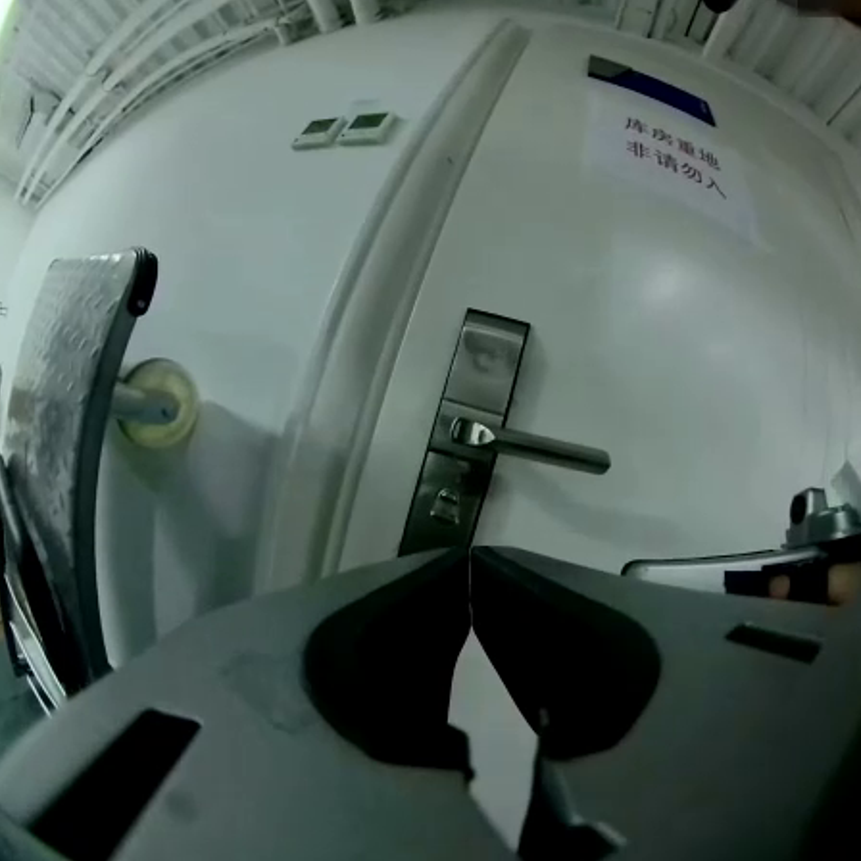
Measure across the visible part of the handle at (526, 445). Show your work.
Actual size ≈ 13.2 cm
Edges: (450, 428), (609, 465)
Size in pixels = √((609 − 450)² + (465 − 428)²) = 163 px
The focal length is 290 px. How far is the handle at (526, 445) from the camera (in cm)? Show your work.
Distance from the camera = focal length × actual size / size in pixels = 290 × 13.2 / 163 = 23.5 cm
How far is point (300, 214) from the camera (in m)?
0.370
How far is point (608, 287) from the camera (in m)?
0.297
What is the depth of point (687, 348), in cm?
28.3
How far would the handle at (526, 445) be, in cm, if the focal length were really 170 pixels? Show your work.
Distance from the camera = focal length × actual size / size in pixels = 170 × 13.2 / 163 = 13.8 cm
